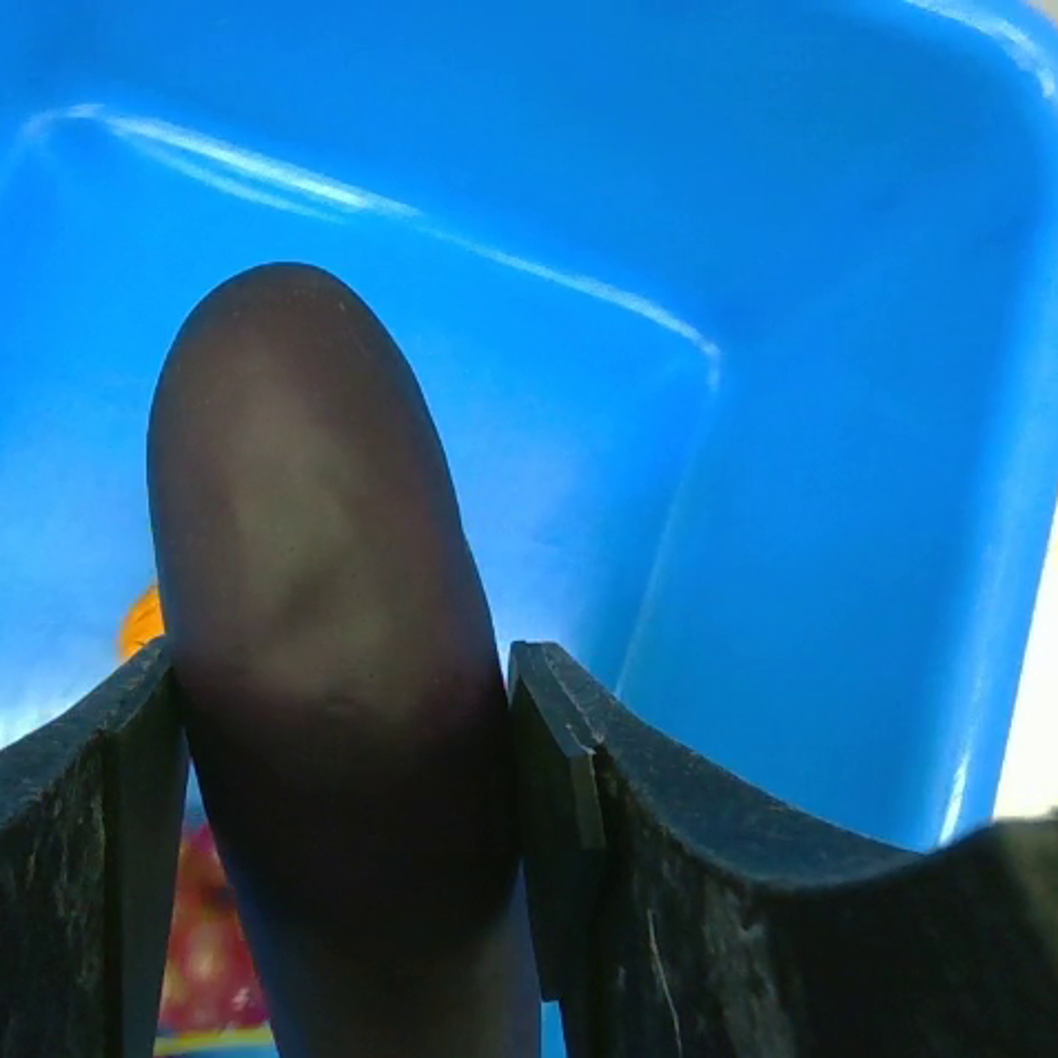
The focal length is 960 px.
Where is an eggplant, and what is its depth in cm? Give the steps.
Location: (320, 577)
Endpoints: (186, 705), (493, 645)
Size in the image = √((493 − 186)² + (705 − 645)²) = 313 px
Real size ≈ 4.0 cm
Distance = focal length × real size / size in the image = 960 × 4.0 / 313 = 12.3 cm
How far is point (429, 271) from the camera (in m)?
0.313
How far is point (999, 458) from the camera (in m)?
0.190
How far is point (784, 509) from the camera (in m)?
0.260
